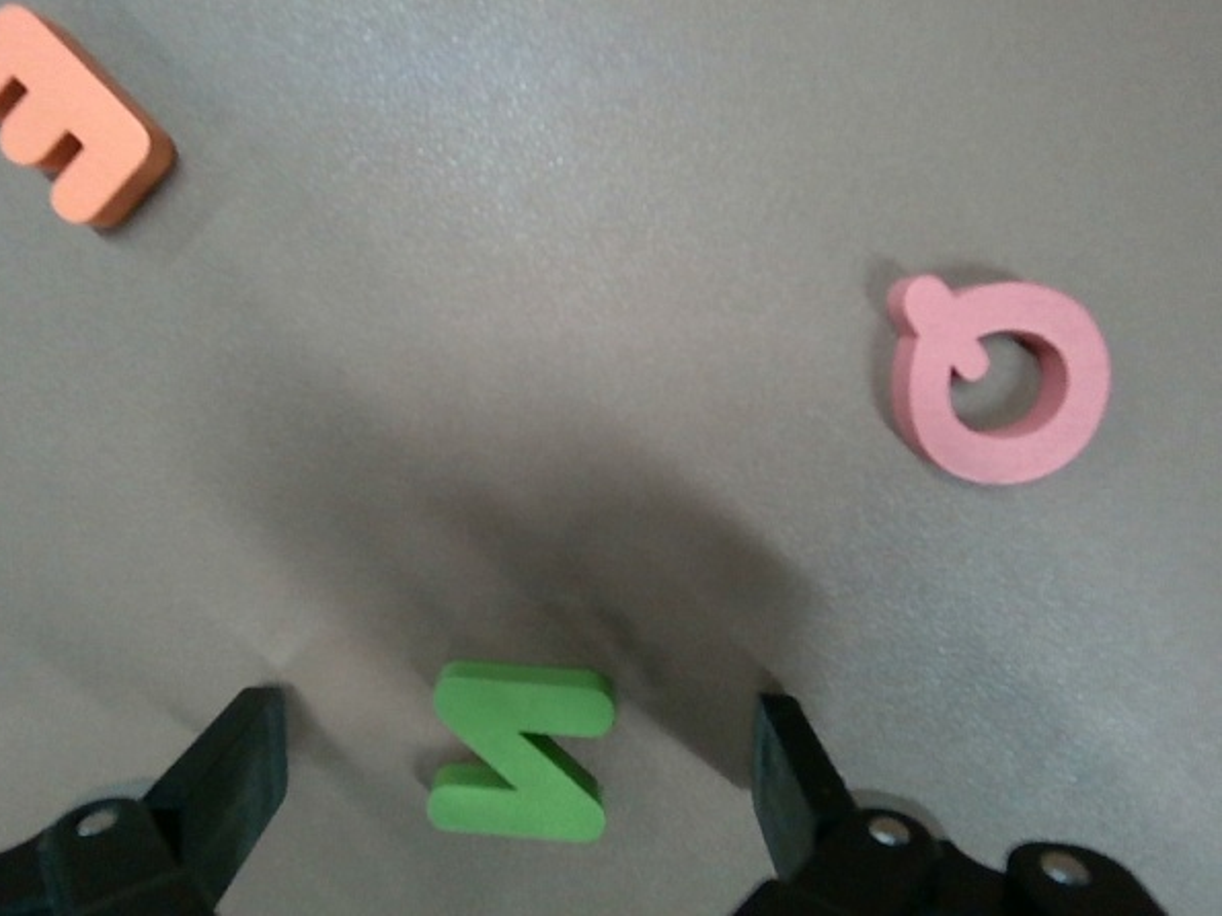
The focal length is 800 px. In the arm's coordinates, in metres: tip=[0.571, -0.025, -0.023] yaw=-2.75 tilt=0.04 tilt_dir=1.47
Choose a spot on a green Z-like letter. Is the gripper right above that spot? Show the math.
Green Z-like letter: at (530, 791)
Going straight down, the gripper lands at: (521, 732)
Error right in the image: about 0.004 m
Error up in the image: about 0.001 m
Image right, in the arm's axes = (cos(yaw), sin(yaw)) = (cos(-2.75), sin(-2.75)) = (-0.924, -0.382)
Image up, in the arm's axes = (-sin(yaw), cos(yaw)) = (0.382, -0.924)
Move = error right * image right + error up * image up = 0.004 * (-0.924, -0.382) + 0.001 * (0.382, -0.924) = (-0.003, -0.002) m
Goal = tip + move = (0.571, -0.025) + (-0.003, -0.002) = (0.568, -0.027) m
Distance to move = sqrt((-0.003)^2 + (-0.002)^2) = 0.004 m
Lined up (within 0.02 m)? 0.004 < 0.02, so yes
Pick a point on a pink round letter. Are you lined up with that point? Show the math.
Pink round letter: at (941, 321)
Going straight down, the gripper lands at: (521, 732)
Error right in the image: about 0.072 m
Error up in the image: about 0.083 m
Image right, in the arm's axes = (cos(yaw), sin(yaw)) = (cos(-2.75), sin(-2.75)) = (-0.924, -0.382)
Image up, in the arm's axes = (-sin(yaw), cos(yaw)) = (0.382, -0.924)
Move = error right * image right + error up * image up = 0.072 * (-0.924, -0.382) + 0.083 * (0.382, -0.924) = (-0.035, -0.104) m
Goal = tip + move = (0.571, -0.025) + (-0.035, -0.104) = (0.536, -0.129) m
Distance to move = sqrt((-0.035)^2 + (-0.104)^2) = 0.110 m
Lined up (within 0.02 m)? 0.110 >= 0.02, so no
